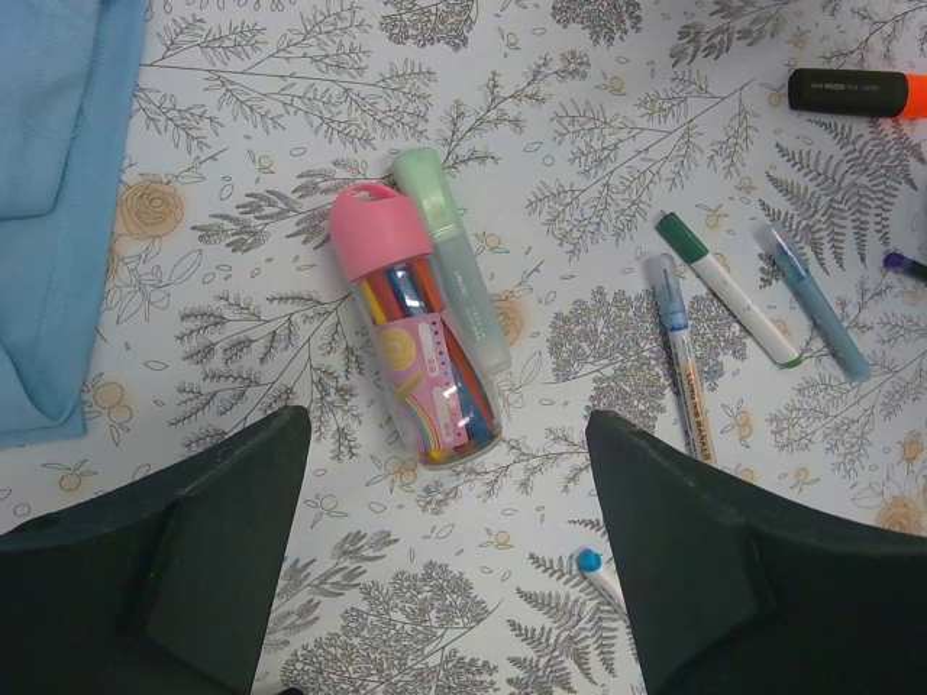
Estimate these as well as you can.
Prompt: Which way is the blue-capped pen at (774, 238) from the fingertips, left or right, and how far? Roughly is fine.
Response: right by 19 cm

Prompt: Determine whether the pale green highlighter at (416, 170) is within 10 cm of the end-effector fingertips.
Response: no

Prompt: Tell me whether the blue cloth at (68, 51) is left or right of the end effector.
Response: left

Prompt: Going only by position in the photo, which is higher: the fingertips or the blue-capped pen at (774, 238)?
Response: the blue-capped pen at (774, 238)

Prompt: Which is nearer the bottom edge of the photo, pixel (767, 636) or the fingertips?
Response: pixel (767, 636)

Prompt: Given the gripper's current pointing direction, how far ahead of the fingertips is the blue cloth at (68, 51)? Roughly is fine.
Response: approximately 17 cm

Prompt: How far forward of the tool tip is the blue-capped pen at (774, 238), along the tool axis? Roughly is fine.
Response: approximately 18 cm

